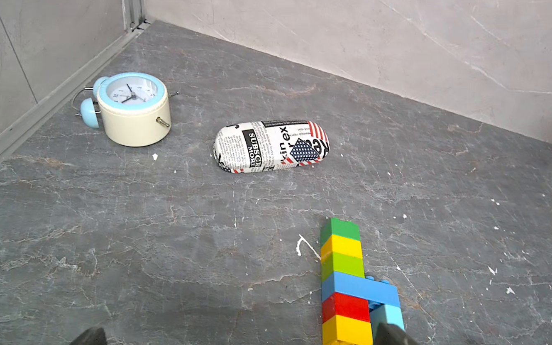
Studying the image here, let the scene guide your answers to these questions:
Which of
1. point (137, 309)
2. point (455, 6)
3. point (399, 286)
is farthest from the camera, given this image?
point (455, 6)

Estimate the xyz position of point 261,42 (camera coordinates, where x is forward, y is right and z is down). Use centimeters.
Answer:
(58.1, -3.5, -24.5)

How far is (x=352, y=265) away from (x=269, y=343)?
0.345 feet

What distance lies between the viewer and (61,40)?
0.41 m

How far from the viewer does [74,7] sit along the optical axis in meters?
0.42

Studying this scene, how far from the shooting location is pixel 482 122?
60.9 cm

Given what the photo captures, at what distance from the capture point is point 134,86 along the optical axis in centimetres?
33.9

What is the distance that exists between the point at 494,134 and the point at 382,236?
392 millimetres

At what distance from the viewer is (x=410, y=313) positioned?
30.2 cm

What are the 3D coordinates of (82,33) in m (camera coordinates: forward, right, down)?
(0.444, -0.328, -0.219)

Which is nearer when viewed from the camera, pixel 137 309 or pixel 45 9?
pixel 137 309

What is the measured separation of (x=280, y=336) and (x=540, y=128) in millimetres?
685

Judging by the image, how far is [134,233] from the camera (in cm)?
26.8

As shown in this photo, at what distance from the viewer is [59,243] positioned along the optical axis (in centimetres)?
24.0

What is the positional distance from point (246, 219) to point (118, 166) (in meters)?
0.16

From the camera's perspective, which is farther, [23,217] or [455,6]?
[455,6]

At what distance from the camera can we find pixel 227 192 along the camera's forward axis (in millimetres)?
333

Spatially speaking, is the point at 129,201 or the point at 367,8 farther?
the point at 367,8

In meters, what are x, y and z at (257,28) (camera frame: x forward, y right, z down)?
(0.565, -0.041, -0.265)

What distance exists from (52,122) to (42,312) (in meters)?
0.23

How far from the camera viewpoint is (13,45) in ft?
1.08

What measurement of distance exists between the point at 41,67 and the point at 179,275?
0.37 m

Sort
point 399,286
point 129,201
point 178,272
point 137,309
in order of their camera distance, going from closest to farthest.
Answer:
point 137,309, point 178,272, point 129,201, point 399,286
